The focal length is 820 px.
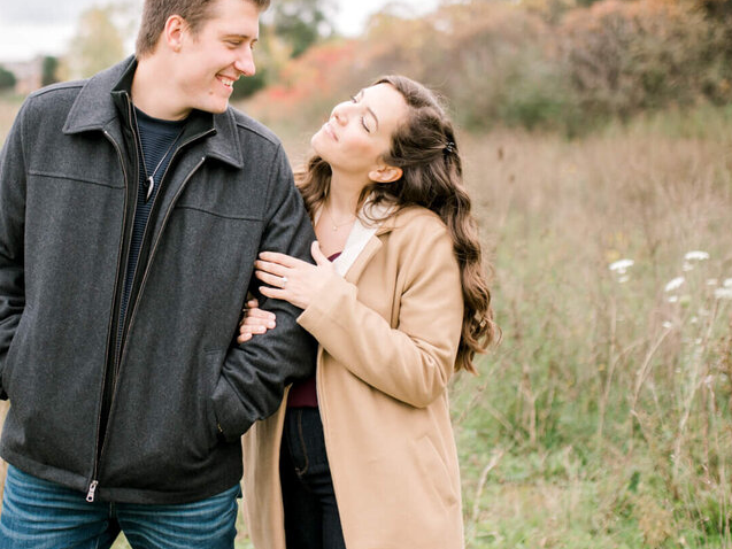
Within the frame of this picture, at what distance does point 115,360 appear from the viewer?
6.65ft

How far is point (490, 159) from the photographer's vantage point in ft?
33.7

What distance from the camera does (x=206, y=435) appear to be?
2.06 m

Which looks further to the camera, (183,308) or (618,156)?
(618,156)

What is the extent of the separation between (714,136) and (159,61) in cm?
916

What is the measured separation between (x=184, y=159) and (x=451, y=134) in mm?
763

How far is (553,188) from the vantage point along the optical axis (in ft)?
29.4

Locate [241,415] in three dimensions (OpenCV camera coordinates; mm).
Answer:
(-310, 347, 2037)

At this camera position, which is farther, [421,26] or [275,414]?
[421,26]

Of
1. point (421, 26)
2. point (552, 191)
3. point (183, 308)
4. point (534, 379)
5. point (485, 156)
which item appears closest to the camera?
point (183, 308)

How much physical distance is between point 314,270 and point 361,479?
1.74 feet

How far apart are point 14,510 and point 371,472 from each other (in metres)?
0.93

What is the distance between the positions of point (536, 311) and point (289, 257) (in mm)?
3472

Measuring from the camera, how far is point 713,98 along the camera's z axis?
11770 millimetres

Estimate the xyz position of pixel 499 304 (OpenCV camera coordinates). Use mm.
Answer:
(896, 198, 5902)

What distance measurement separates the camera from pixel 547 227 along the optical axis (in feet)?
23.4

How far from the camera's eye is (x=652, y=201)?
787 cm

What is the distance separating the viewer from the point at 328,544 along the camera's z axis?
2214 mm

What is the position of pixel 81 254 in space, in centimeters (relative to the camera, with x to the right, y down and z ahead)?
(-72, -5, 201)

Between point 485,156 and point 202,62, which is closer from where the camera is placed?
point 202,62

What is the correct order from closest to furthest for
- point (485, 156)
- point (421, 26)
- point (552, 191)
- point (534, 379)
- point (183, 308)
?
1. point (183, 308)
2. point (534, 379)
3. point (552, 191)
4. point (485, 156)
5. point (421, 26)

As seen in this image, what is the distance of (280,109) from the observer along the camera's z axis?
2294 centimetres

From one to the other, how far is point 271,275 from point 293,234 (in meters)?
0.15
